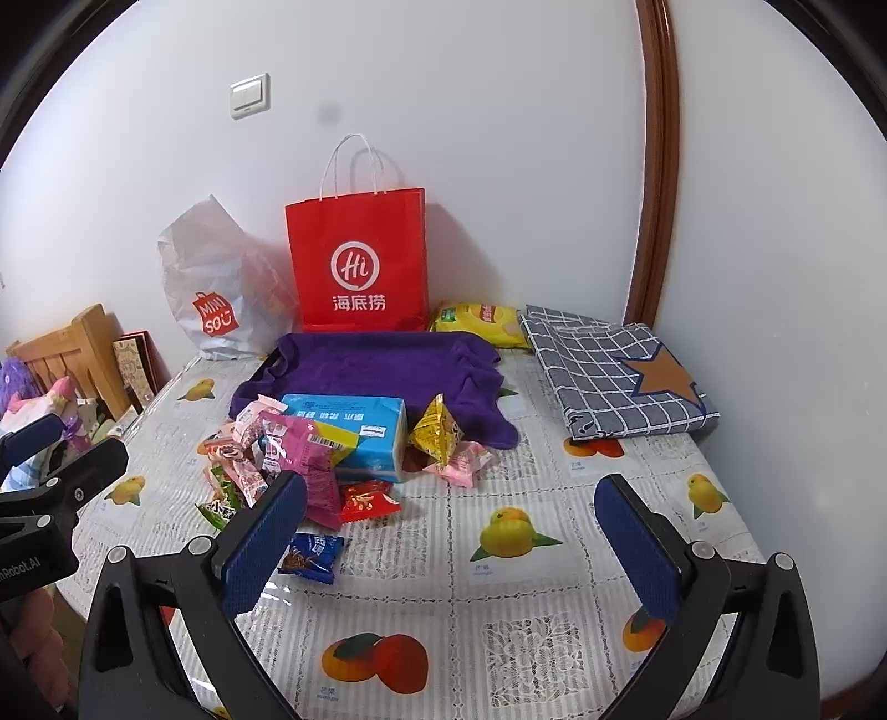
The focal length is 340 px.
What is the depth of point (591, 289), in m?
0.668
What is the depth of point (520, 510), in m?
0.322
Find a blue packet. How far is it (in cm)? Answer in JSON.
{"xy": [309, 556], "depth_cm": 24.6}
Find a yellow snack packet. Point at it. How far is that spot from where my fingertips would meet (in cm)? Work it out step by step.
Where the fingertips would meet: at (452, 471), depth ≈ 12.9 cm
Yellow snack packet: at (436, 433), depth ≈ 34.0 cm
Ahead = object depth - fingertip depth = 34.0 - 12.9 = 21.1 cm
Right of the fingertips ≈ -1.5 cm
Down from the fingertips ≈ 2.0 cm
Total distance = √(ahead² + right² + down²) = √(21.1² + (-1.5)² + 2.0²) = 21.2 cm
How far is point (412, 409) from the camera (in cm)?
40.5
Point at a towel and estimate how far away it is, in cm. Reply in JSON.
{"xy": [411, 366], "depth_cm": 54.1}
